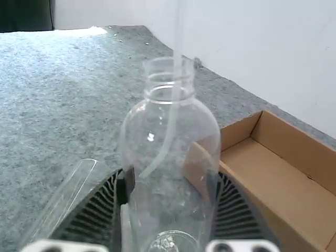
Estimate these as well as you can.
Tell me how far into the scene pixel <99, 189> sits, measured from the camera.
Approx. 10.4 cm
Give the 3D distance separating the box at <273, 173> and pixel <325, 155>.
Approx. 6.5 cm
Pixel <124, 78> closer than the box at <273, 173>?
No
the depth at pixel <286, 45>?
Approx. 43.6 cm
